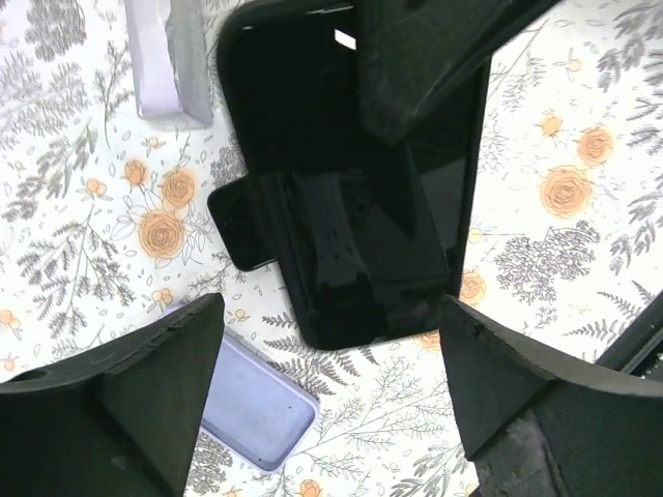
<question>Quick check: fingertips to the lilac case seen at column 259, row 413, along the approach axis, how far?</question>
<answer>0.033 m along the approach axis.</answer>
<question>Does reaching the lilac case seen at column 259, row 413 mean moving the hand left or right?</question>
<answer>My answer: left.</answer>
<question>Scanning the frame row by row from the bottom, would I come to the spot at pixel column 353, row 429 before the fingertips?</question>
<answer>Yes.</answer>
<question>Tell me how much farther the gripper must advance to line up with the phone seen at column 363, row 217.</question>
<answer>Something like 0.018 m.</answer>
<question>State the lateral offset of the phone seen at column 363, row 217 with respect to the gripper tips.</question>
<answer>I'd say 0.012 m right.</answer>
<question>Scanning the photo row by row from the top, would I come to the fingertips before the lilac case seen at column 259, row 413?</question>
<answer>Yes.</answer>
